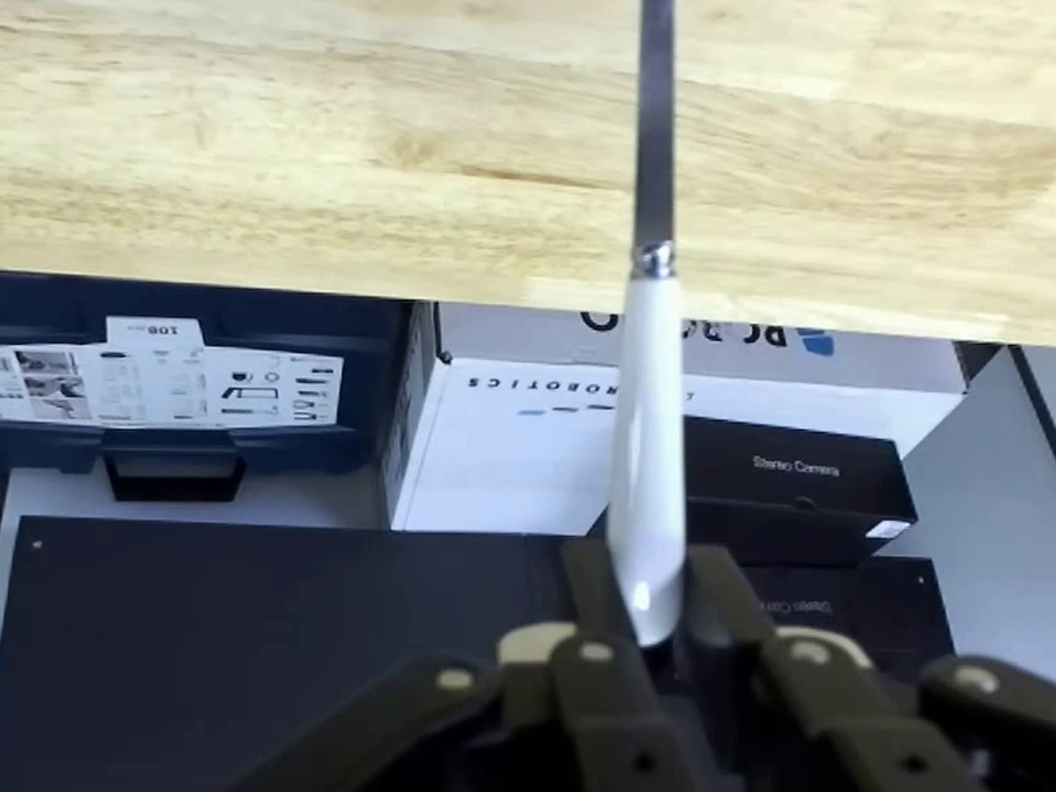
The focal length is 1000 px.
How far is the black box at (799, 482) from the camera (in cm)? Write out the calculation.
True size ≈ 11.2 cm
Endpoints: (790, 564), (805, 431)
Size in pixels = √((805 - 790)² + (564 - 431)²) = 134 px
Distance = focal length × true size / size in pixels = 1000 × 11.2 / 134 = 83.6 cm
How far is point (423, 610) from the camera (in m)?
0.886
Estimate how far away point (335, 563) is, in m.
0.890
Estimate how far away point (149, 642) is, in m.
0.829
